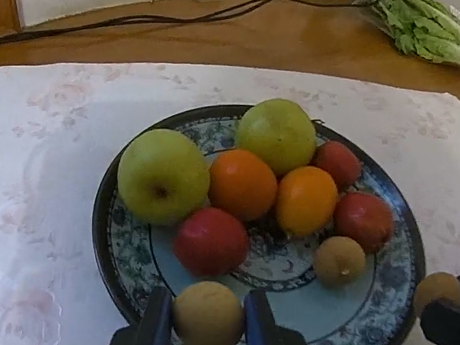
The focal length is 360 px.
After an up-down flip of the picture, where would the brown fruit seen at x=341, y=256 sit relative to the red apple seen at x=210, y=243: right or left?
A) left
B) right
B
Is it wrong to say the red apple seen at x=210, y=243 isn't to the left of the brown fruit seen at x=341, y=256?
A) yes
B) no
A
